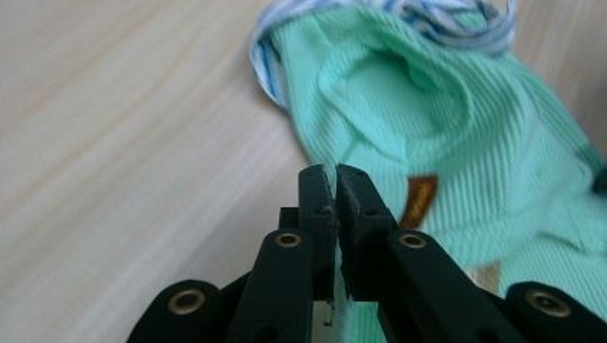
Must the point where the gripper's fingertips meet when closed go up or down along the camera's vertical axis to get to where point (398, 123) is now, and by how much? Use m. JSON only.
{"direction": "up", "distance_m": 0.029}

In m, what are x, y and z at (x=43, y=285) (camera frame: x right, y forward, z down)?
(-0.102, 0.121, 0.045)

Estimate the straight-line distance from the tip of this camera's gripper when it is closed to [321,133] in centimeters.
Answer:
3.2

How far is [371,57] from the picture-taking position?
16.2cm

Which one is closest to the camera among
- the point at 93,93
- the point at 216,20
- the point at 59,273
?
the point at 59,273

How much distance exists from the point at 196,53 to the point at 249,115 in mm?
48

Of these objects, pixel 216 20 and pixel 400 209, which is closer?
pixel 400 209

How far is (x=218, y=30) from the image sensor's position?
0.175 meters

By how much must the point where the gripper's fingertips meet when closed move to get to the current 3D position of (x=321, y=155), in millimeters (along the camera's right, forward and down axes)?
(-2, 19, -14)

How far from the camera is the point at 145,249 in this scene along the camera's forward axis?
12.9 cm

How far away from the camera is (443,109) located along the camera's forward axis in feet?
0.462

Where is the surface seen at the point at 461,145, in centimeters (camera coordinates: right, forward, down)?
(6.4, 12.5, -1.1)

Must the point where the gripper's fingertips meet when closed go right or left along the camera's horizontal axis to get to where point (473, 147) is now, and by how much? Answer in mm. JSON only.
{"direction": "right", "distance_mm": 56}

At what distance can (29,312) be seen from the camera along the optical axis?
0.384ft

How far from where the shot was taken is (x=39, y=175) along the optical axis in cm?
13.6

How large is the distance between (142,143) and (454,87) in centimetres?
14.4

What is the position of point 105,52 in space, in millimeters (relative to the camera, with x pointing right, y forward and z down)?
(-105, 163, -63)

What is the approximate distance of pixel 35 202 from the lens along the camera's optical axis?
132mm

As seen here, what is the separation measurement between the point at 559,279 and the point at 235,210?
133 mm

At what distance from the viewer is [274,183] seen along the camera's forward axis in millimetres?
145

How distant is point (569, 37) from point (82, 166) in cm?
29.1

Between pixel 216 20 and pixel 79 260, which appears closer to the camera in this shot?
pixel 79 260

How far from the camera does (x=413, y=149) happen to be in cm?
13.4

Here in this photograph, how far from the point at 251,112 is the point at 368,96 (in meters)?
0.059

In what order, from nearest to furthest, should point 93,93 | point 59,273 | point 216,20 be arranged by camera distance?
point 59,273 → point 93,93 → point 216,20

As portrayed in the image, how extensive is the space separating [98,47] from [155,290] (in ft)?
0.427
